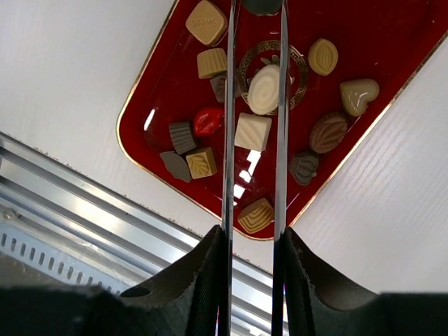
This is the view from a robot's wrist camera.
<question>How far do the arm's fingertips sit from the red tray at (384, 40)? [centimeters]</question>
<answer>17.9 cm.</answer>
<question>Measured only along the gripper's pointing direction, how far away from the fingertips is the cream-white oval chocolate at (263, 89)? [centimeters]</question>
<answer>13.1 cm.</answer>
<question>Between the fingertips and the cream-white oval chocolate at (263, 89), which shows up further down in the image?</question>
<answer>The fingertips.</answer>
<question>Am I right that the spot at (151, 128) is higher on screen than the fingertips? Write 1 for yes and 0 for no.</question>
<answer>1.</answer>
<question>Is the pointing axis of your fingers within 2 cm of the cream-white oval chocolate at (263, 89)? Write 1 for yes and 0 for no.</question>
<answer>1</answer>
